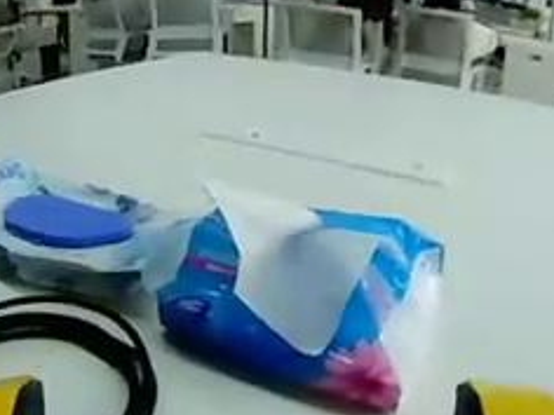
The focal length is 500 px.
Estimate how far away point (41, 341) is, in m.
0.250
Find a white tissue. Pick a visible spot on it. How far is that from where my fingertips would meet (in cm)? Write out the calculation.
Where the fingertips would meet: pixel (277, 370), depth ≈ 12.8 cm
White tissue: pixel (301, 270), depth ≈ 23.4 cm
Forward = object depth − fingertip depth = 23.4 − 12.8 = 10.6 cm
Right of the fingertips ≈ 2.0 cm
Down from the fingertips ≈ -0.6 cm
Total distance = √(forward² + right² + down²) = √(10.6² + 2.0² + (-0.6)²) = 10.8 cm
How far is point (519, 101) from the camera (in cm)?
93.9
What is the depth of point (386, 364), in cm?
20.7
